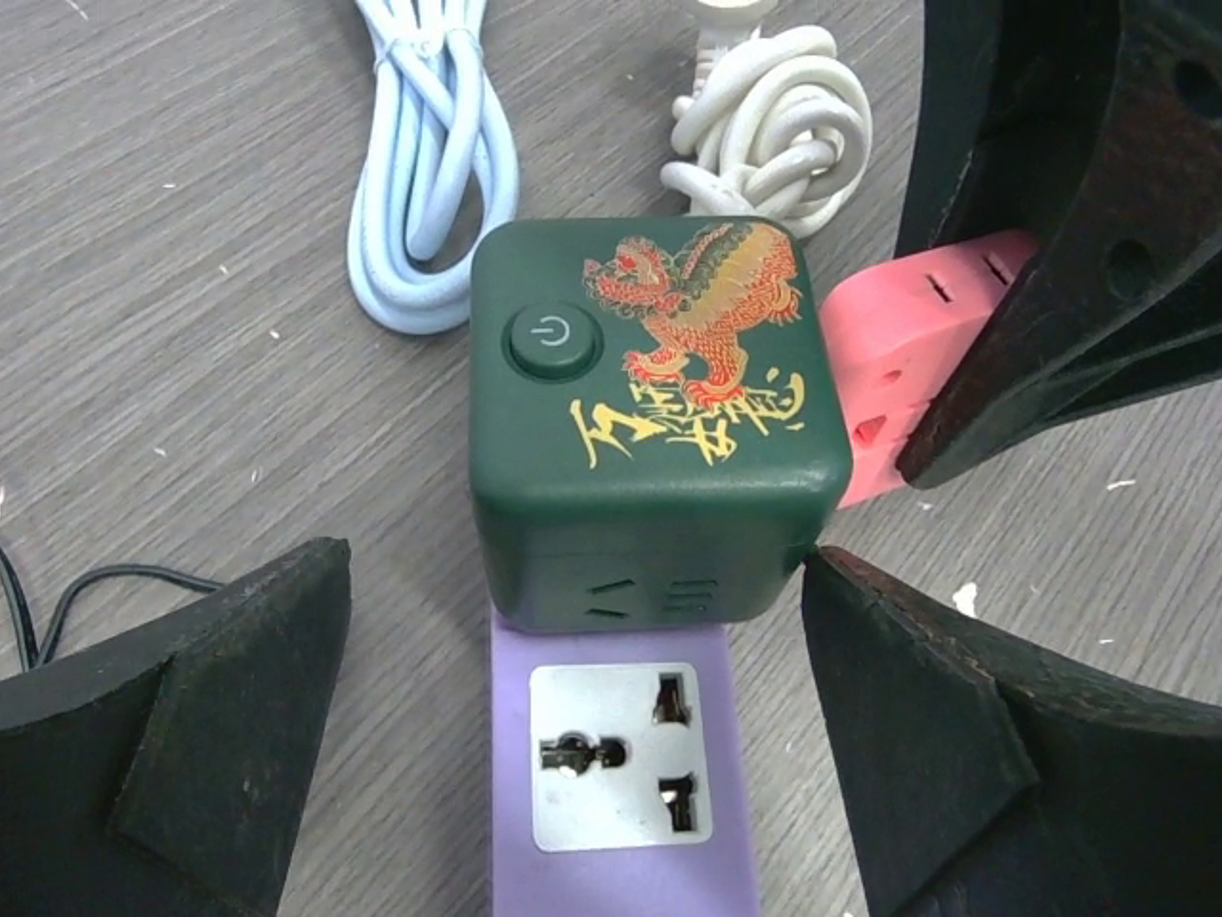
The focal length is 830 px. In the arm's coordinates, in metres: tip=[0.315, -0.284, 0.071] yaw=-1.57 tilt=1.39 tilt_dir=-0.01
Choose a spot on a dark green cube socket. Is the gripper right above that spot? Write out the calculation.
Dark green cube socket: pixel (659, 438)
Going straight down, the gripper lands at: (575, 562)
Error right in the image ≈ 0.009 m
Error up in the image ≈ 0.004 m
Image right, in the arm's axes = (cos(yaw), sin(yaw)) = (cos(-1.57), sin(-1.57)) = (0.001, -1.000)
Image up, in the arm's axes = (-sin(yaw), cos(yaw)) = (1.000, 0.001)
Move = error right × image right + error up × image up = 0.009 × (0.001, -1.000) + 0.004 × (1.000, 0.001) = (0.004, -0.009) m
Goal = tip + move = (0.315, -0.284) + (0.004, -0.009) = (0.319, -0.293) m
Distance to move = √(0.004² + (-0.009)²) = 0.010 m
Lined up (within 0.02 m)? 0.010 < 0.02, so yes
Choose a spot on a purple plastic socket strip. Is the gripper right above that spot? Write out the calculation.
Purple plastic socket strip: pixel (694, 879)
Going straight down, the gripper lands at: (575, 562)
Error right in the image ≈ 0.024 m
Error up in the image ≈ -0.050 m
Image right, in the arm's axes = (cos(yaw), sin(yaw)) = (cos(-1.57), sin(-1.57)) = (0.001, -1.000)
Image up, in the arm's axes = (-sin(yaw), cos(yaw)) = (1.000, 0.001)
Move = error right × image right + error up × image up = 0.024 × (0.001, -1.000) + (-0.050) × (1.000, 0.001) = (-0.050, -0.024) m
Goal = tip + move = (0.315, -0.284) + (-0.050, -0.024) = (0.265, -0.308) m
Distance to move = √((-0.050)² + (-0.024)²) = 0.055 m
Lined up (within 0.02 m)? 0.055 ≥ 0.02, so no
